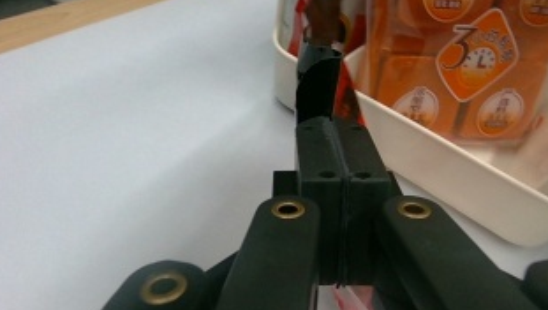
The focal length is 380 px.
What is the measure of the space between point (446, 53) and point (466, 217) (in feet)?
0.35

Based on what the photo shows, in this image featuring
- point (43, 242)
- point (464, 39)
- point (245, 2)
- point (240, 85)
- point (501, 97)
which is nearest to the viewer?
point (43, 242)

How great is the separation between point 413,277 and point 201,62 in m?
0.29

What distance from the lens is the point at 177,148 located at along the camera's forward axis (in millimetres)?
253

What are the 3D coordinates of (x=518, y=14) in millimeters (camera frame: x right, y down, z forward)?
(150, -86, 223)

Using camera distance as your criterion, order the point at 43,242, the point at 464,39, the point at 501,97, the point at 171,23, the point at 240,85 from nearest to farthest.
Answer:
the point at 43,242 → the point at 464,39 → the point at 501,97 → the point at 240,85 → the point at 171,23

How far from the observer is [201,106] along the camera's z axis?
284 mm

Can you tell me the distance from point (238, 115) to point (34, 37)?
0.19 meters

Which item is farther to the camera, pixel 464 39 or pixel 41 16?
pixel 41 16

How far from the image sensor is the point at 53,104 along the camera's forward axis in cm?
26.5

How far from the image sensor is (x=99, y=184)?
8.91 inches

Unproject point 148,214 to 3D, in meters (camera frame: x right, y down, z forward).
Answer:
(-0.069, 0.033, 0.217)

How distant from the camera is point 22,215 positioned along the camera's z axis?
20.7cm

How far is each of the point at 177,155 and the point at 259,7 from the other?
22.2 centimetres

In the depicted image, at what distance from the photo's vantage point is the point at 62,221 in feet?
0.68

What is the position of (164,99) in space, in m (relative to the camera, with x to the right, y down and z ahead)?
(-0.078, -0.040, 0.284)

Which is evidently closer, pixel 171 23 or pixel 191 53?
pixel 191 53

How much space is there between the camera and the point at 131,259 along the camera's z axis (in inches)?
7.76

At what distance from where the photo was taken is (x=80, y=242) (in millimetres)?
200

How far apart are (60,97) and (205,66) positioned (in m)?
0.11

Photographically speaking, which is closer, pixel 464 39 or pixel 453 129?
pixel 464 39

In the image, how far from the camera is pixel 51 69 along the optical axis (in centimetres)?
28.9

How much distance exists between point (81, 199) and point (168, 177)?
47 mm
